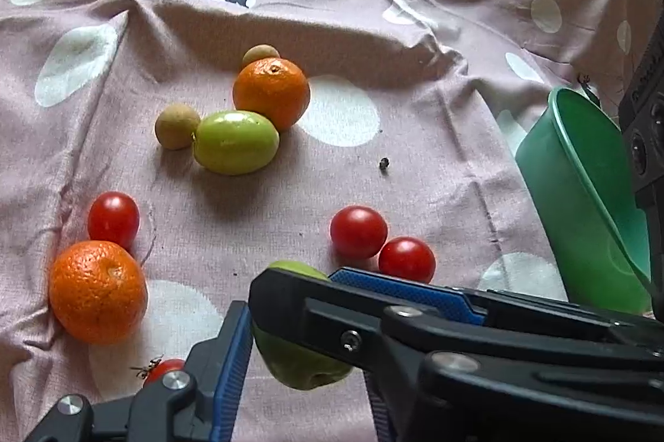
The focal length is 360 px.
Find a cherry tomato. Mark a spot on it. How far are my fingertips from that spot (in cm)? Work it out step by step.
Where the fingertips would meet: pixel (308, 316), depth ≈ 13.1 cm
Cherry tomato: pixel (358, 231), depth ≈ 17.7 cm
Forward = object depth − fingertip depth = 17.7 − 13.1 = 4.6 cm
Right of the fingertips ≈ 2.5 cm
Down from the fingertips ≈ -3.0 cm
Total distance = √(forward² + right² + down²) = √(4.6² + 2.5² + (-3.0)²) = 6.0 cm
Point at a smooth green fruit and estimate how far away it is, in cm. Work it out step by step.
Position in the image: (234, 140)
Opposite edges: (194, 142), (278, 142)
Apparent span = 278 − 194 = 84 px
Actual span ≈ 4.4 cm
Depth = focal length × actual span / apparent span = 360 × 4.4 / 84 = 18.9 cm
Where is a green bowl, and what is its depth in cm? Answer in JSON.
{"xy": [572, 156], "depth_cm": 17.3}
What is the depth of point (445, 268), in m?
0.20
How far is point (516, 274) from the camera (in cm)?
19.3
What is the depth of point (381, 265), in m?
0.18
